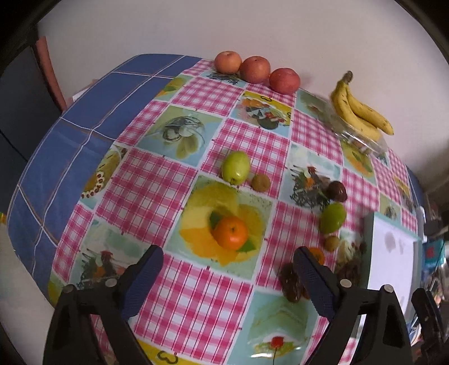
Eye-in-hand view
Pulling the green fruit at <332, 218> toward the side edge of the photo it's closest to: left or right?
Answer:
right
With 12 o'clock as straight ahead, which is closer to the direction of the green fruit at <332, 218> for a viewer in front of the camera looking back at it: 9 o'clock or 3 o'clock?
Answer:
9 o'clock
